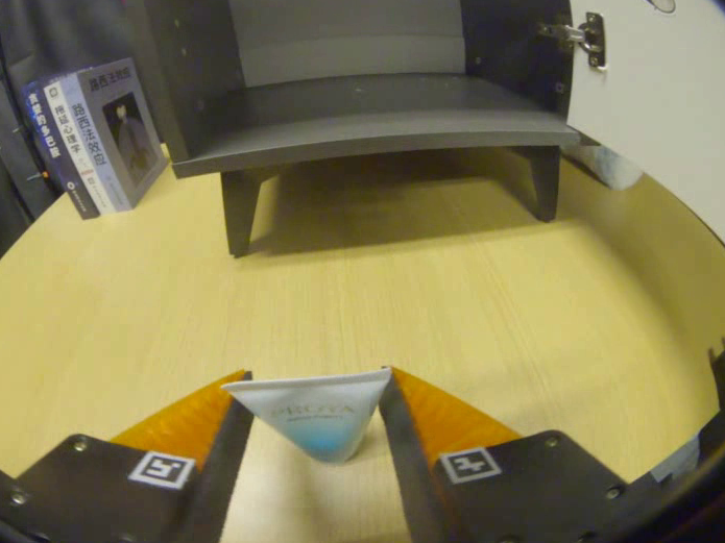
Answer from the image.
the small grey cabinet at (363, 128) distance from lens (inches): 9.6
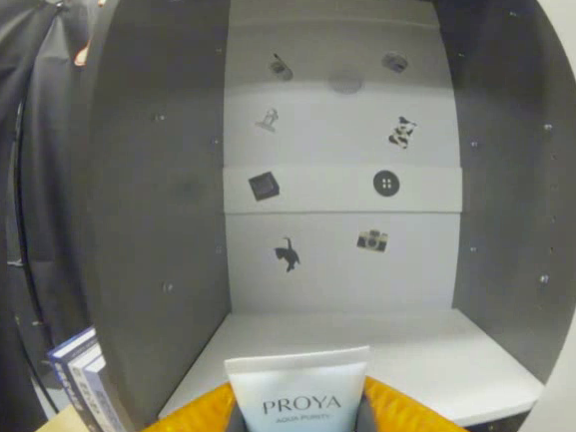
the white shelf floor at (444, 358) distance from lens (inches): 11.3
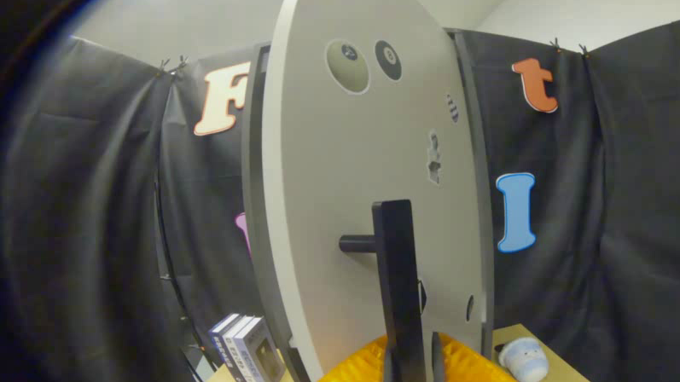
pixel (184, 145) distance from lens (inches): 33.1
